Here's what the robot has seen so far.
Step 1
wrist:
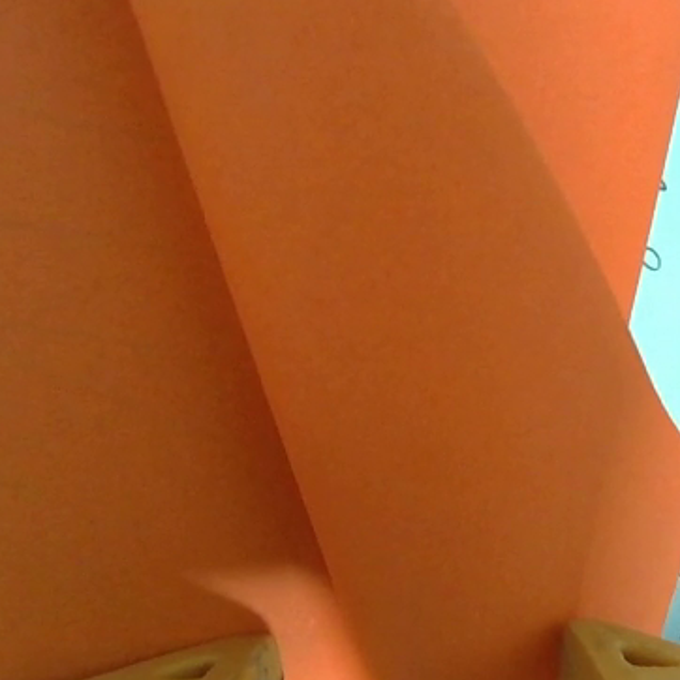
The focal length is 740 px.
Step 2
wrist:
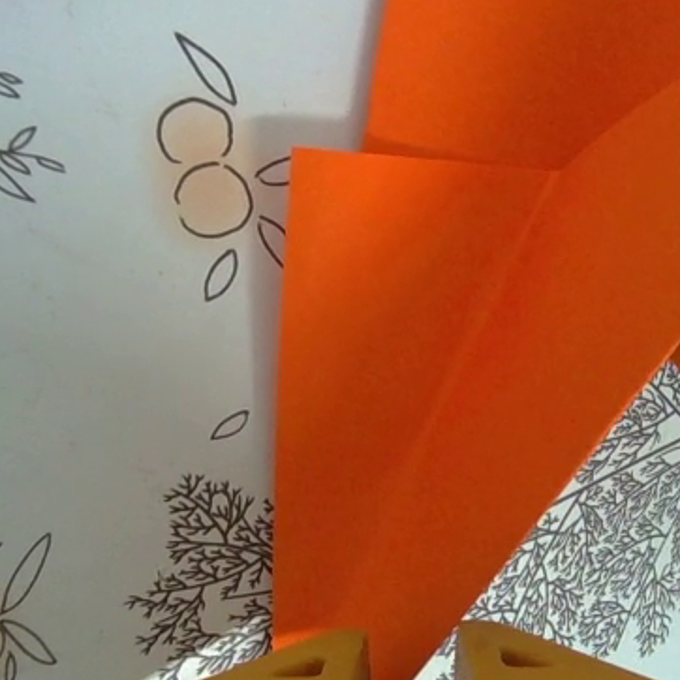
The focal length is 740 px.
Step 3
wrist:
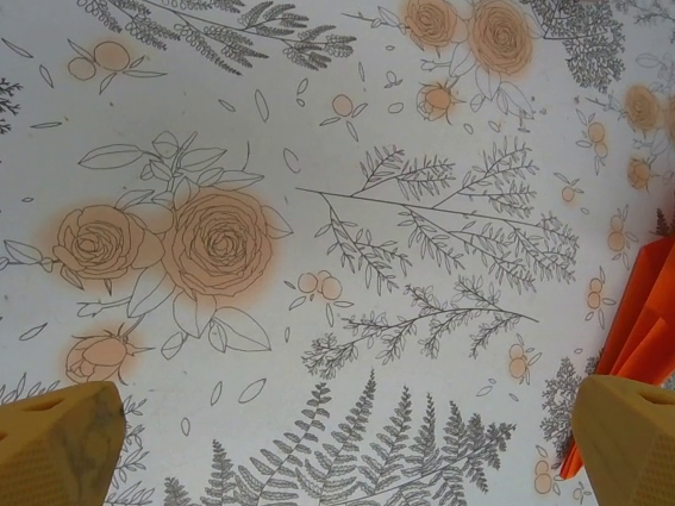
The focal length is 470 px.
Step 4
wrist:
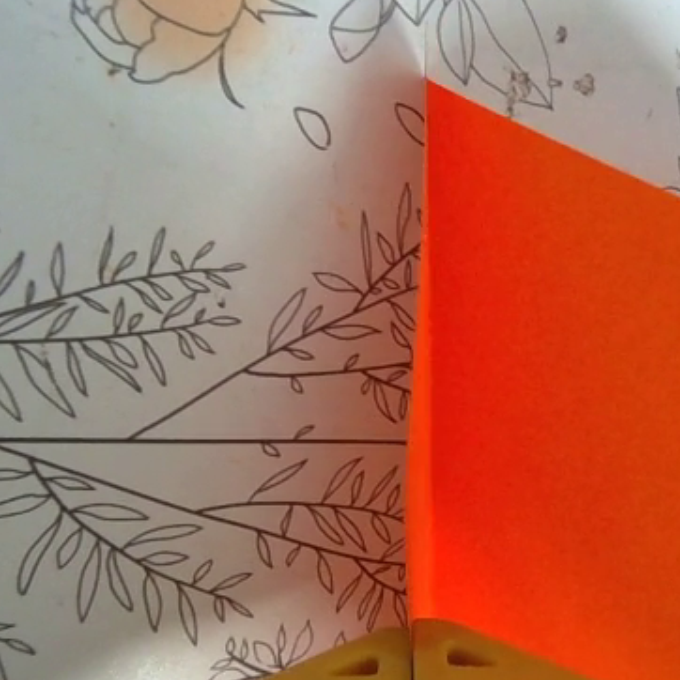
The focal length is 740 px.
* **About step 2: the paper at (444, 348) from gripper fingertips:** 4.2 centimeters
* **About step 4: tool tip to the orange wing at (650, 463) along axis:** 1.8 centimeters
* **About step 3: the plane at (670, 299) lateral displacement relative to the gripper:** 16.9 centimeters right
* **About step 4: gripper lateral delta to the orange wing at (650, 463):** 3.3 centimeters right
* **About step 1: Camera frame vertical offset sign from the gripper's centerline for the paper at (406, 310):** Up
